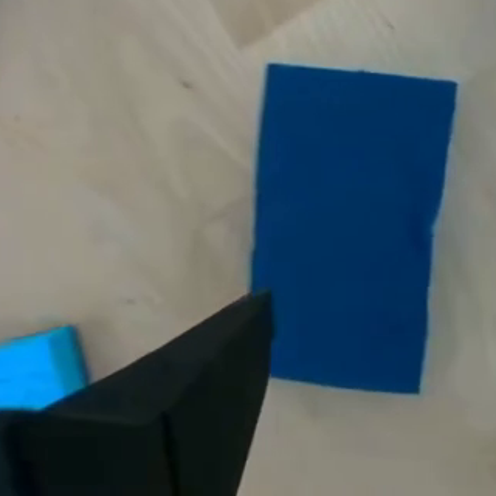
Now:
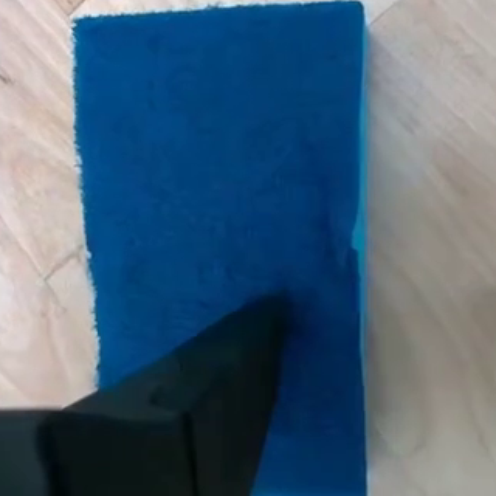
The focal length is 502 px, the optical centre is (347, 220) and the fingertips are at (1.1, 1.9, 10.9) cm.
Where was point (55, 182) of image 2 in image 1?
[215, 162]
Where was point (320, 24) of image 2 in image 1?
[428, 93]
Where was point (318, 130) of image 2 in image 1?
[416, 158]
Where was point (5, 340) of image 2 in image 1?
[163, 269]
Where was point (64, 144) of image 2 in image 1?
[228, 138]
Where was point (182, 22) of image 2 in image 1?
[341, 78]
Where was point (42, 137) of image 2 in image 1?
[211, 130]
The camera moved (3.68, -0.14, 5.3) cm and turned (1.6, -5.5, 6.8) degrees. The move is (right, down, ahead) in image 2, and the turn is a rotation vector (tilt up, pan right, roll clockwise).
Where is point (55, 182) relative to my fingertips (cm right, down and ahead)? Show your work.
In image 1: (215, 162)
Lens distortion: small
With the camera's turn undone = (215, 162) rotated by (-1.6, 5.5, -6.8) degrees = (261, 190)
Shift in x = 261 − 55 = 206 px
Pixels from centre = 261 − 347 = -86 px
Depth = (focal length × move right − pixels from centre × move ahead) / shift = (502 × 3.68 − (-86) × 5.3) / 206 = (1847.36 − (-455.8)) / 206 = 2303.16 / 206 = 11.2 cm
Right of the camera = (x − centre x) × depth / focal length = (55 − 347) × 11.2 / 502 = -6.5 cm
Down from the camera = (y − centre y) × depth / focal length = (182 − 220) × 11.2 / 502 = -0.8 cm
From the fingertips = (right, down, depth) − fingertips = (-6.5, -0.8, 11.2) − (1.1, 1.9, 10.9) = (-7.6, -2.7, 0.3) cm
Between the fingers? no
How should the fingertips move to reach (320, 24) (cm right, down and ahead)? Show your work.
In image 1: (428, 93)
Lens distortion: small
With the camera's turn undone = (428, 93) rotated by (-1.6, 5.5, -6.8) degrees = (462, 94)
Shift in x = 462 − 320 = 142 px
Pixels from centre = 462 − 347 = 115 px
Depth = (focal length × move right − pixels from centre × move ahead) / shift = (502 × 3.68 − 115 × 5.3) / 142 = (1847.36 − 609.5) / 142 = 1237.86 / 142 = 8.7 cm
Right of the camera = (x − centre x) × depth / focal length = (320 − 347) × 8.7 / 502 = -0.5 cm
Down from the camera = (y − centre y) × depth / focal length = (24 − 220) × 8.7 / 502 = -3.4 cm
From the fingertips = (right, down, depth) − fingertips = (-0.5, -3.4, 8.7) − (1.1, 1.9, 10.9) = (-1.6, -5.3, -2.2) cm
Between the fingers? no
